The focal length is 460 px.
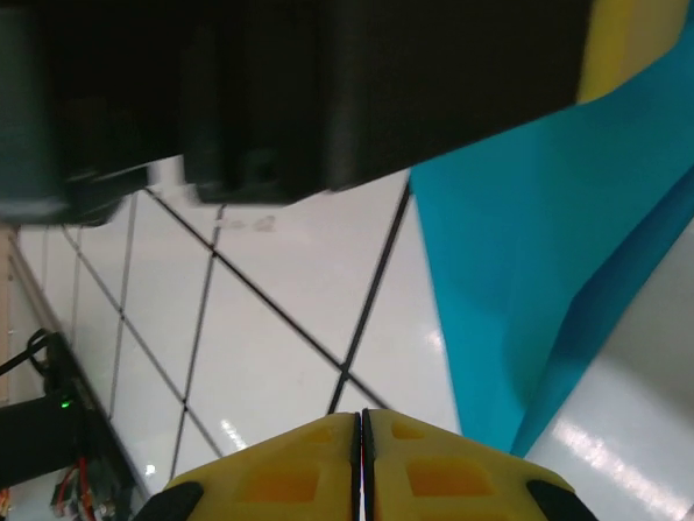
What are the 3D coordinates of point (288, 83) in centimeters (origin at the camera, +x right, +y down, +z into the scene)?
(-0.8, -2.5, 6.5)

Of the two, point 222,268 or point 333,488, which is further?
point 222,268

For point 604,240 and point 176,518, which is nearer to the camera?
point 176,518

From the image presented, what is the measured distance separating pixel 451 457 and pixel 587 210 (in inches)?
2.71

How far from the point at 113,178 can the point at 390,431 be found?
0.193 ft

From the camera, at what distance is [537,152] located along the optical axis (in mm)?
113

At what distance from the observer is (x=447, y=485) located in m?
0.07

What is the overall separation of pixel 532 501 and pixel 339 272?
11.6 cm

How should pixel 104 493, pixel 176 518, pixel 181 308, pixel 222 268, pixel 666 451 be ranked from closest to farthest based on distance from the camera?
1. pixel 176 518
2. pixel 666 451
3. pixel 222 268
4. pixel 181 308
5. pixel 104 493

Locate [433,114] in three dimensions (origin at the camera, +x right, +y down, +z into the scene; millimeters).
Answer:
(11, -19, 60)

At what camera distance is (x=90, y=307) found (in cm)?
37.6

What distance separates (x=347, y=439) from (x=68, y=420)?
39.3 cm

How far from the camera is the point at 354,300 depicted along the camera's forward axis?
0.16 m

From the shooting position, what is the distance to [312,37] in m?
0.06

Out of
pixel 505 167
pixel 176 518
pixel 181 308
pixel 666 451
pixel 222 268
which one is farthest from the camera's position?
pixel 181 308

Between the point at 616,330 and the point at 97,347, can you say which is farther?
the point at 97,347

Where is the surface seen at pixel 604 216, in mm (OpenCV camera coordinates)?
(59, -10, 103)

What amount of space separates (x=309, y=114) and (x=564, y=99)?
35mm

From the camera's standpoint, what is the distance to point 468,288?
0.13m

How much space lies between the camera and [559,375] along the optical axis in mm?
113

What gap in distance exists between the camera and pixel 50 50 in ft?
0.15

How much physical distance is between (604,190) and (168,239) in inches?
8.93

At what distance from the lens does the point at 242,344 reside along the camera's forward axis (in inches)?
8.52
